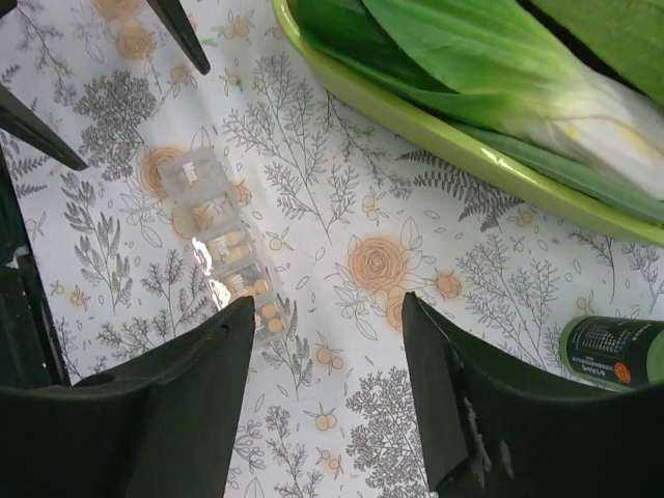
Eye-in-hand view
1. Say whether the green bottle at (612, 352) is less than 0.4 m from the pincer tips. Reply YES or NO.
YES.
